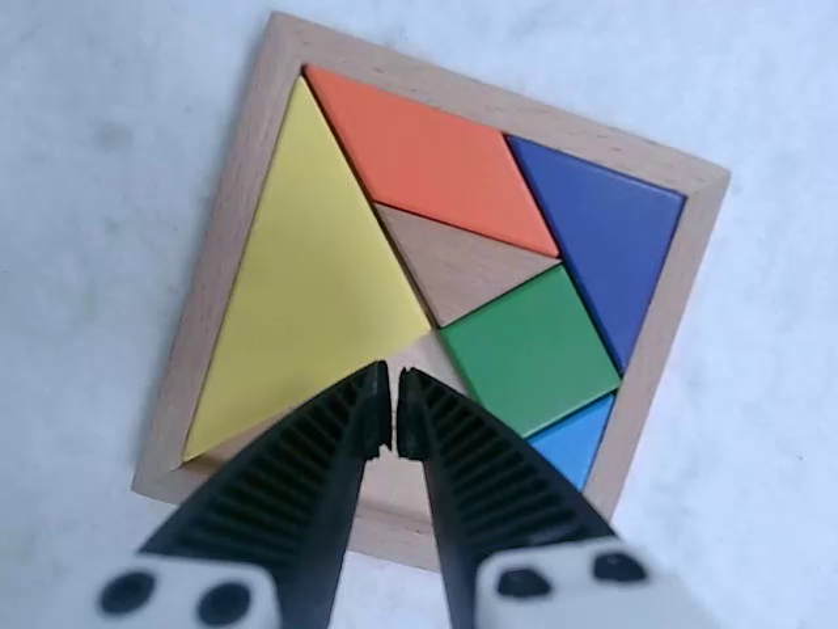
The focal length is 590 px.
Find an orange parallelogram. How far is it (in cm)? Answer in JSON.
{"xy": [432, 157], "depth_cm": 15.1}
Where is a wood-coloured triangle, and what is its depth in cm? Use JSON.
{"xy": [460, 264], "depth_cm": 15.2}
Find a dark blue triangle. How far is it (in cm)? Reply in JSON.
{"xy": [609, 236], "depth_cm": 15.4}
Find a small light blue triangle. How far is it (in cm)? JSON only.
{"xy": [576, 447], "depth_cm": 15.6}
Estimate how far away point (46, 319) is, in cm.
15.5
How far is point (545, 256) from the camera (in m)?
0.15
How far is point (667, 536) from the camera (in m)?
0.16
